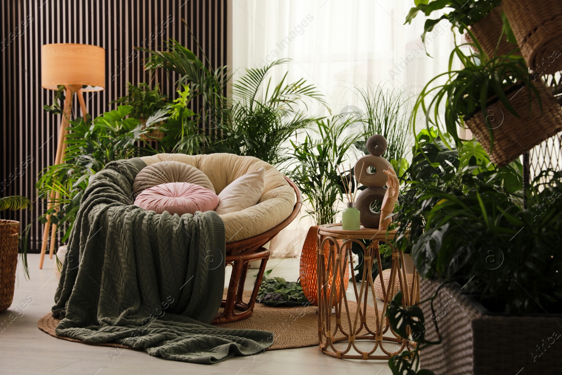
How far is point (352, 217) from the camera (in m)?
1.894
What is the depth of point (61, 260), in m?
3.061
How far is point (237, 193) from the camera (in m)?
2.590
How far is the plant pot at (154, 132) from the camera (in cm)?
395.7
